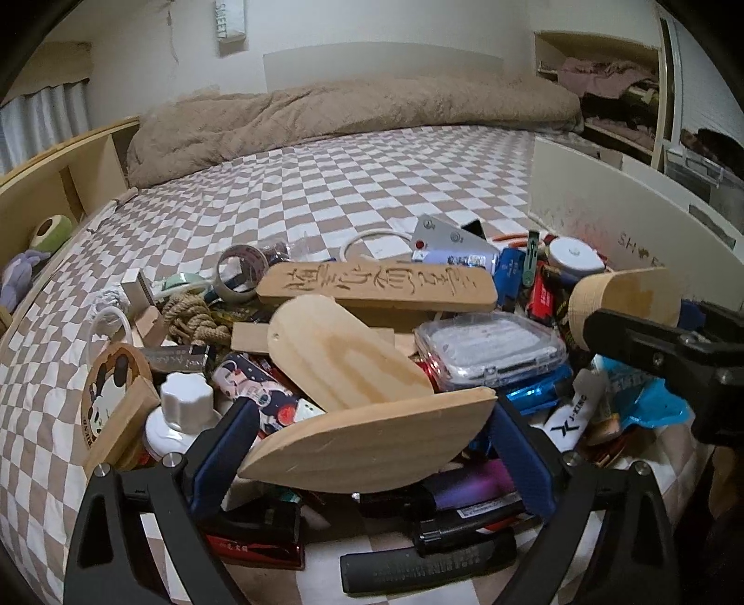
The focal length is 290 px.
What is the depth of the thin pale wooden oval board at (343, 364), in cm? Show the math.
True span ≈ 4.2 cm
Edges: (315, 403), (371, 329)
Span in pixels = √((371 − 315)² + (403 − 329)²) = 93 px
Depth = focal length × true span / span in pixels = 290 × 4.2 / 93 = 13.1 cm
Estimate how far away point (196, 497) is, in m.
0.058
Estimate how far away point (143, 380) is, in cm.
12.6
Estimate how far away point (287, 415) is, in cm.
12.0
